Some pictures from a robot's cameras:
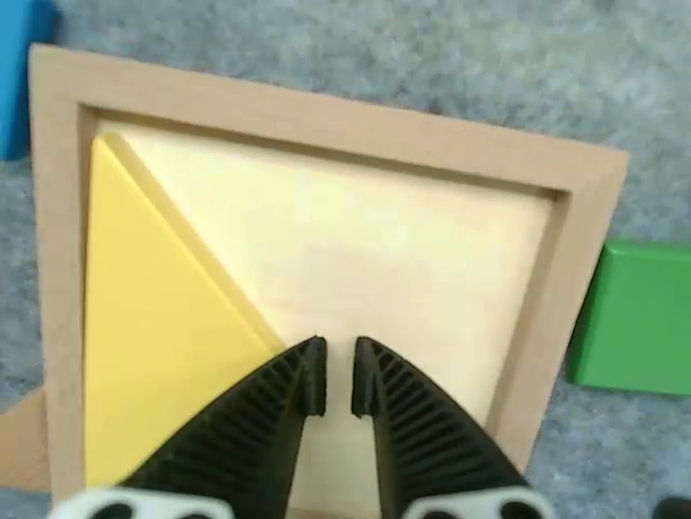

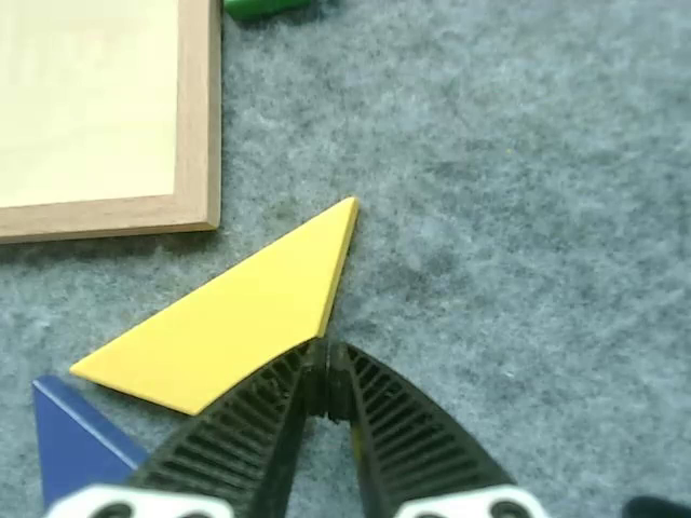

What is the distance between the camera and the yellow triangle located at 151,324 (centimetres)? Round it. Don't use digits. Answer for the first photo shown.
Eleven centimetres
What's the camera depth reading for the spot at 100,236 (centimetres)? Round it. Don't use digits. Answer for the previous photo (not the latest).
Ten centimetres
